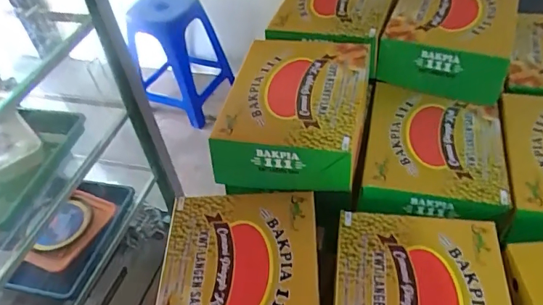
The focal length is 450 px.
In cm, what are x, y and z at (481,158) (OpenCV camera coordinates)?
(18.9, 0.5, 40.6)

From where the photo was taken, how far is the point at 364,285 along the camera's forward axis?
1.089 feet

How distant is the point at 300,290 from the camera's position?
1.118 ft

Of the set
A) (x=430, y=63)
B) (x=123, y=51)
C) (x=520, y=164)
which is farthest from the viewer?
(x=123, y=51)

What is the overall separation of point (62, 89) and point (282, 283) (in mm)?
911

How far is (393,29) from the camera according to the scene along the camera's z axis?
474mm

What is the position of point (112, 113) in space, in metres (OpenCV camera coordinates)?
(-0.369, -0.090, 1.071)

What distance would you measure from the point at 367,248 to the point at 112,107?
2.788 ft

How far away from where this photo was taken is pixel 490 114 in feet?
1.479

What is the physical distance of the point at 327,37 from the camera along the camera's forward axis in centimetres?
49.1

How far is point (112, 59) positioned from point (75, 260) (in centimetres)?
44.4

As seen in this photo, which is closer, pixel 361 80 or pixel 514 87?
pixel 361 80

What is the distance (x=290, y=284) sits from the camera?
0.346 m

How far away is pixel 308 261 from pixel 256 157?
101 millimetres

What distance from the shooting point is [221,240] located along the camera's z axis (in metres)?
0.380

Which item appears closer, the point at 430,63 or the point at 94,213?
the point at 430,63

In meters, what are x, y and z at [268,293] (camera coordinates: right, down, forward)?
(-0.002, 0.109, 0.345)

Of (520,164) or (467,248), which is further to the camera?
(520,164)

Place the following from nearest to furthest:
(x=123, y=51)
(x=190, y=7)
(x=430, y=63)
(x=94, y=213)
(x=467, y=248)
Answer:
(x=467, y=248), (x=430, y=63), (x=123, y=51), (x=94, y=213), (x=190, y=7)

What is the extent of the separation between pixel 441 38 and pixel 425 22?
0.029 m

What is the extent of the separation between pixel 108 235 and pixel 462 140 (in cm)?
87.2

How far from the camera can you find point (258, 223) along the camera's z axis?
1.269 feet

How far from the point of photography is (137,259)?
4.018ft
